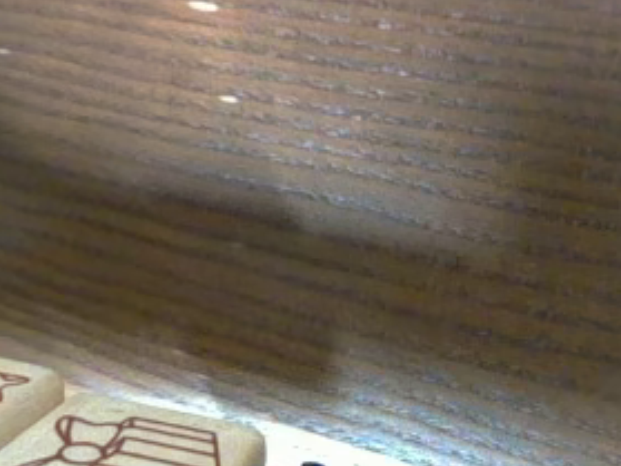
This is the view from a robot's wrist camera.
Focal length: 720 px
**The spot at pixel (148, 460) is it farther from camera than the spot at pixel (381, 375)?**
nope

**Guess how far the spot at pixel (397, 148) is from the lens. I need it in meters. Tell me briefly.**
Approximately 0.125 meters.

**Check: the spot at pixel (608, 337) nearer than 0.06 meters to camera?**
nope

